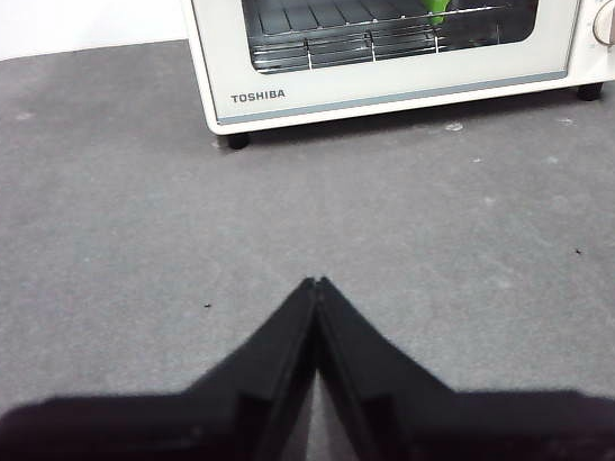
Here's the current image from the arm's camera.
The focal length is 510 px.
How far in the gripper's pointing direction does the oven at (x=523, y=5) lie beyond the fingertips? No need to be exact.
31 cm ahead.
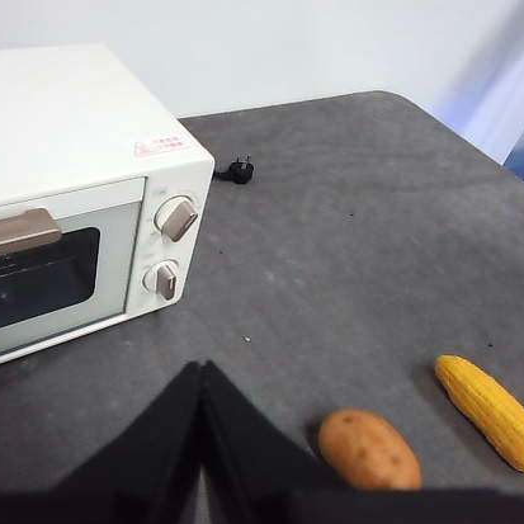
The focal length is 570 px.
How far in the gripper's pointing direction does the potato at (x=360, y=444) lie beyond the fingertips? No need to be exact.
29 cm ahead.
